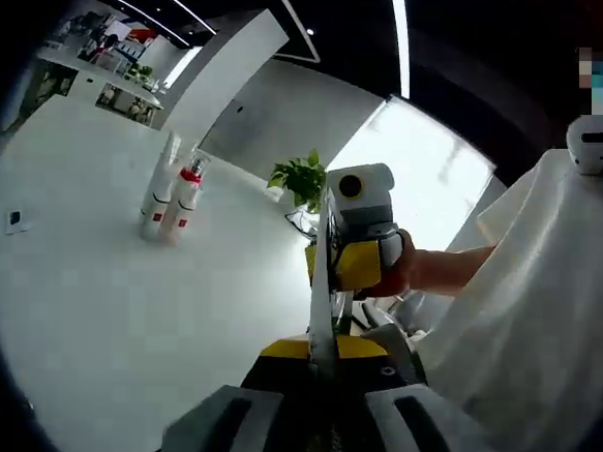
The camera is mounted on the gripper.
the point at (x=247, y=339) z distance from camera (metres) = 0.294
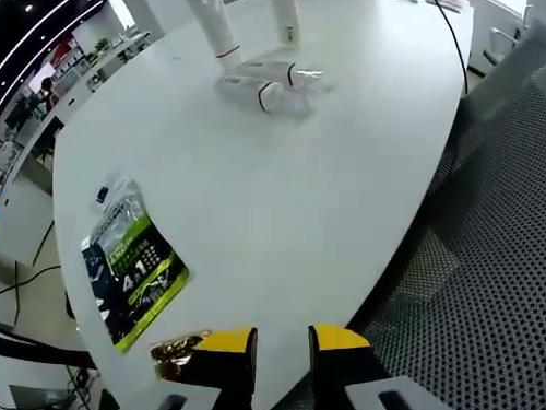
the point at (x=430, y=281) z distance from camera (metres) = 0.117
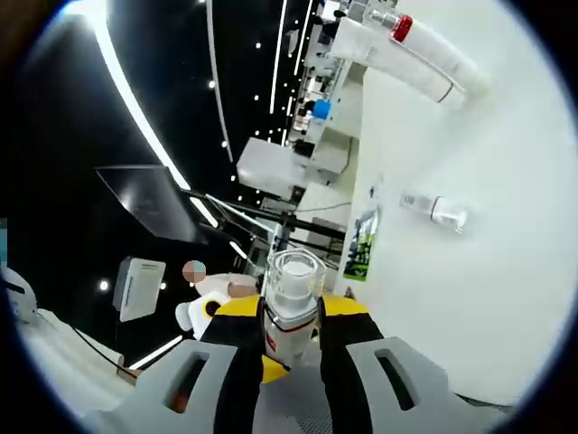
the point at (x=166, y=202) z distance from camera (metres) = 0.566
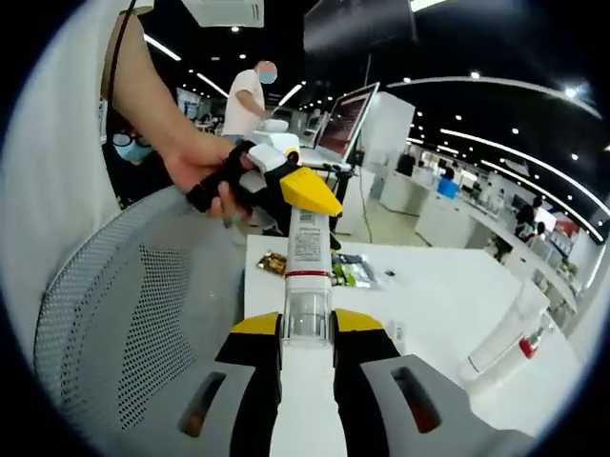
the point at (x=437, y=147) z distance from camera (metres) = 4.536
